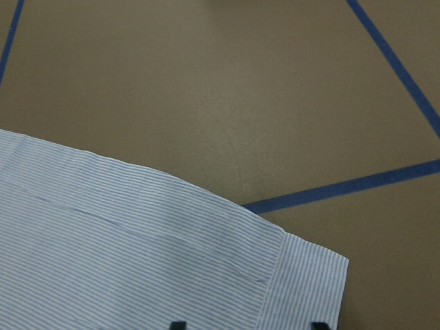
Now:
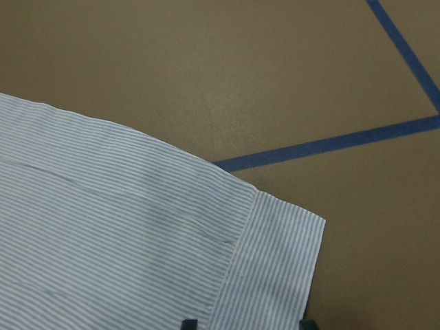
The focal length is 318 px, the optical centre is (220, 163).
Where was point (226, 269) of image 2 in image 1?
[260, 307]
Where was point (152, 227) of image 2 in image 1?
[191, 267]
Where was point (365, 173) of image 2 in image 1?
[384, 214]
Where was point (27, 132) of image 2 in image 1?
[73, 178]
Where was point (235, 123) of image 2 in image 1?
[261, 167]
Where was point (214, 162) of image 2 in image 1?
[244, 205]
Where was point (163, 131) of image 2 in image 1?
[195, 176]
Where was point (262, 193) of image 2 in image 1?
[289, 235]
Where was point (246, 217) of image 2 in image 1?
[276, 258]
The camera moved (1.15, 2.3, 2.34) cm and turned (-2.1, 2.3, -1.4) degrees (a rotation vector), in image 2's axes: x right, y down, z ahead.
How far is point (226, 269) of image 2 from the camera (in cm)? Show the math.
Same point in image 1: (260, 307)
Lens distortion: small
Without the rotation = (260, 307) rotated by (2.1, -2.3, 1.4) degrees = (243, 293)
Disparity in y = 293 - 269 = 24 px
Pixels from centre = 293 - 163 = 130 px
Depth = (focal length * move down - pixels from centre * move ahead) / disparity = (318 * 2.3 - 130 * 2.34) / 24 = (731.4 - 304.2) / 24 = 427.2 / 24 = 17.8 cm
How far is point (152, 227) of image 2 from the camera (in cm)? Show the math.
Same point in image 1: (191, 267)
Lens distortion: small
Without the rotation = (191, 267) rotated by (2.1, -2.3, 1.4) degrees = (176, 254)
Disparity in y = 254 - 227 = 27 px
Pixels from centre = 254 - 163 = 91 px
Depth = (focal length * move down - pixels from centre * move ahead) / disparity = (318 * 2.3 - 91 * 2.34) / 27 = (731.4 - 212.94) / 27 = 518.46 / 27 = 19.2 cm
